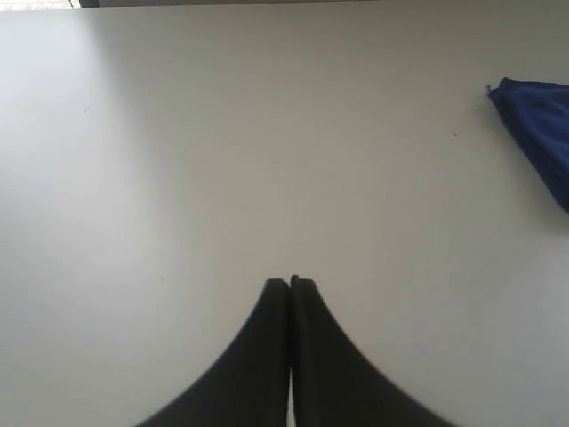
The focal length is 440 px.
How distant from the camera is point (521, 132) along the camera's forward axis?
14.56 inches

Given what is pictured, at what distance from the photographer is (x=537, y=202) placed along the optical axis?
12.50 inches

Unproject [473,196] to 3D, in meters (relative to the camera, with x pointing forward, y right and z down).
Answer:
(0.326, 0.141, 0.002)

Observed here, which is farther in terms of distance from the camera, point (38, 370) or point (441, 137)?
point (441, 137)

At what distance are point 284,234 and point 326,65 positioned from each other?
0.279m

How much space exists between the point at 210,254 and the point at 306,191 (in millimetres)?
92

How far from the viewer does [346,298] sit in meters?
0.260

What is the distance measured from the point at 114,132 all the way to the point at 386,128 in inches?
9.94

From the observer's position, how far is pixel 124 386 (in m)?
0.224

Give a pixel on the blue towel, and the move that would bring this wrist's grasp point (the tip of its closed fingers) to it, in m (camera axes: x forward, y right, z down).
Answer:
(537, 124), offset (0.255, 0.214, -0.091)

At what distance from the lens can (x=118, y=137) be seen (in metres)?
0.404

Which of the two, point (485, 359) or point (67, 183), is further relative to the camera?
point (67, 183)

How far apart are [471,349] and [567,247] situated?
0.108m

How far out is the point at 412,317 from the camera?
0.817 ft

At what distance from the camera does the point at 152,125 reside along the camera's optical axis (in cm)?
41.9

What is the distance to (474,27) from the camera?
59.0 cm

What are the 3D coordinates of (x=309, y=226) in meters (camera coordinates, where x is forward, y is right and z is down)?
(0.307, 0.019, 0.023)

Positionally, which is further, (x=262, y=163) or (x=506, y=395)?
(x=262, y=163)
